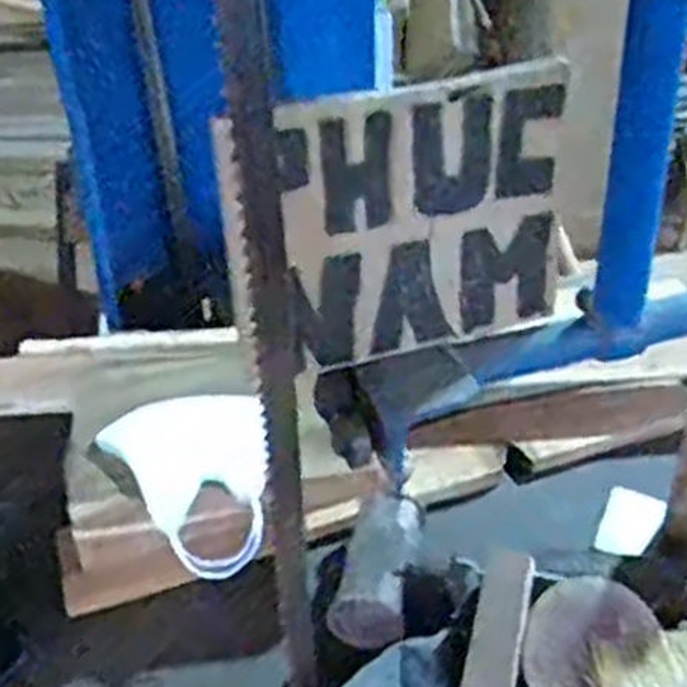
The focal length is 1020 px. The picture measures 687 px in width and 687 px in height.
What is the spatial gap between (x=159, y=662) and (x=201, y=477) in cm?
11.8

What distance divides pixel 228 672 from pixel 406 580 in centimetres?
12.7

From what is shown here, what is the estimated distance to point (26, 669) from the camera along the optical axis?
0.679 meters

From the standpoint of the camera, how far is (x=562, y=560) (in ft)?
2.240

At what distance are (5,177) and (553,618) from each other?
85.63 inches

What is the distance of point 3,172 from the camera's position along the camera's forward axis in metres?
2.522

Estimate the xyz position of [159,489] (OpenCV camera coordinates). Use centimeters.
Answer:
(-11.9, 9.5, 69.0)

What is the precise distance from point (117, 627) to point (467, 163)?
0.394 metres

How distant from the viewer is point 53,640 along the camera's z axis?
691 mm

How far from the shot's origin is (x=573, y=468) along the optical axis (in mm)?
797

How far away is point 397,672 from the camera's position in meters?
0.666

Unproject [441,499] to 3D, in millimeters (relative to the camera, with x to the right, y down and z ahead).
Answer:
(75, 117, 776)

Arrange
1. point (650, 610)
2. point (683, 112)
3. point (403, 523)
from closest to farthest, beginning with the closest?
point (650, 610) < point (403, 523) < point (683, 112)

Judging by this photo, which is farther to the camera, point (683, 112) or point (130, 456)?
point (683, 112)

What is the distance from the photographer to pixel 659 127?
20.28 inches

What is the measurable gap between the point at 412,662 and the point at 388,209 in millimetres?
316

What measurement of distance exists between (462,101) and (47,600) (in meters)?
0.442

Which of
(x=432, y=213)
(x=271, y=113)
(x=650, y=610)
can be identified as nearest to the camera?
(x=271, y=113)

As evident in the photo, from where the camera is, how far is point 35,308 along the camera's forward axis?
1.870 metres

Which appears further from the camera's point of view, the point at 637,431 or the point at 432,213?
the point at 637,431

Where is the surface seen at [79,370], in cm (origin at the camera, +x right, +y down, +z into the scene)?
(-20.2, 2.0, 81.2)

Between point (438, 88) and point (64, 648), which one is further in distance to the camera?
point (64, 648)

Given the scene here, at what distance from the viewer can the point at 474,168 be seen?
50.6cm
